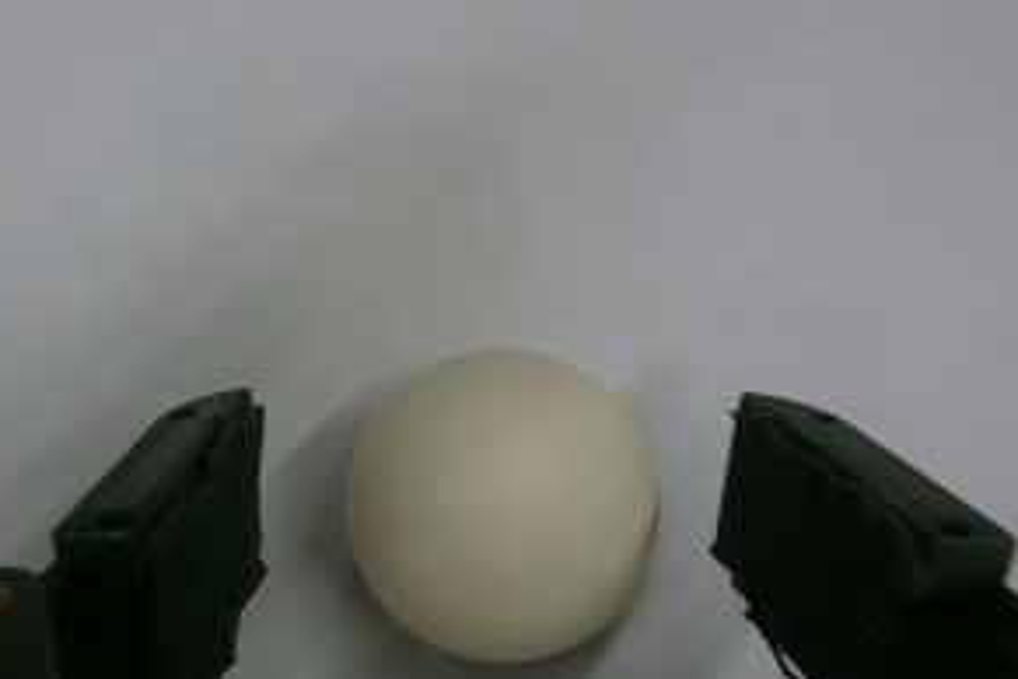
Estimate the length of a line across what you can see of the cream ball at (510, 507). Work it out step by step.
Real size ≈ 3.6 cm
Opposite edges: (348, 507), (655, 507)
Apparent size = 655 − 348 = 307 px
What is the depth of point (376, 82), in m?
0.140
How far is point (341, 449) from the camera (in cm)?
11.9
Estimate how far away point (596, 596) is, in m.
0.084
